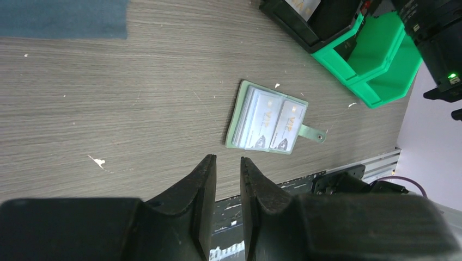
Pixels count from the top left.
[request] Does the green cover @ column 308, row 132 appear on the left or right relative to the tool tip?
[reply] right
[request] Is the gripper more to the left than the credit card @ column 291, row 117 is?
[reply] Yes
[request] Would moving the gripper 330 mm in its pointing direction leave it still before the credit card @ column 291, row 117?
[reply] No
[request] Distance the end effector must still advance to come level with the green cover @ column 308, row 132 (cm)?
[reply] 20.3
